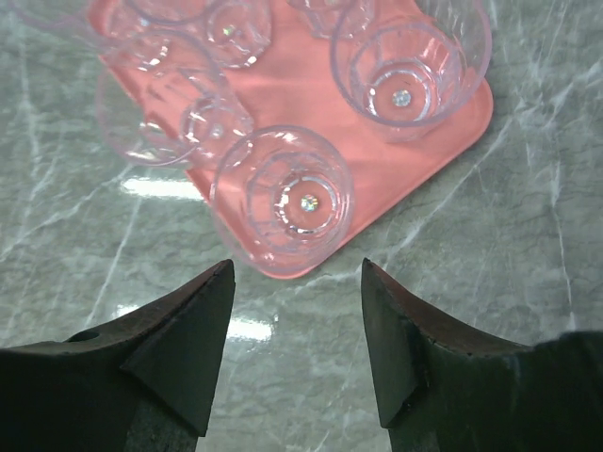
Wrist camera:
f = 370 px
**Question:** So how far away from us is the spot at (272, 54) in this picture?
**Answer:** 11.8in

**Question:** Say how far the spot at (454, 240) is from the spot at (69, 127).
**Answer:** 13.9in

**Question:** the depth at the spot at (35, 115)?
**Answer:** 13.7in

**Question:** Could you tell me how far apart the spot at (272, 54) and the spot at (70, 199) really are?
**Answer:** 9.0in

**Question:** nearer the camera? the spot at (70, 199) or the spot at (454, 240)
**Answer:** the spot at (454, 240)

**Question:** What's the distance to the spot at (103, 115) from the camera position?
**Answer:** 13.1in

**Question:** distance camera the spot at (69, 127)
**Answer:** 13.4in

